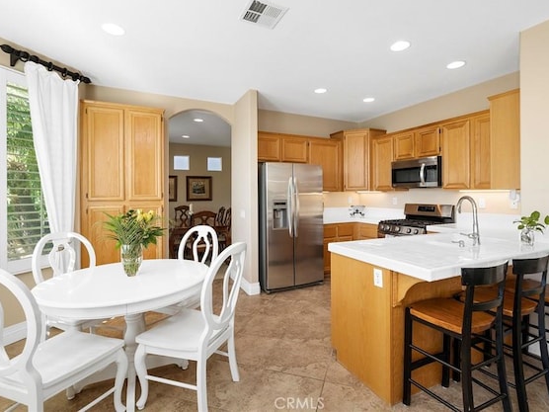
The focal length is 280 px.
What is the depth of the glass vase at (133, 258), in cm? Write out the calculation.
Edge pixels: (131, 244), (131, 276)
Real size ≈ 22.6 cm
Size in the image = 276 - 244 = 32 px
Depth = focal length · real size / size in the image = 280 · 22.6 / 32 = 197.8 cm
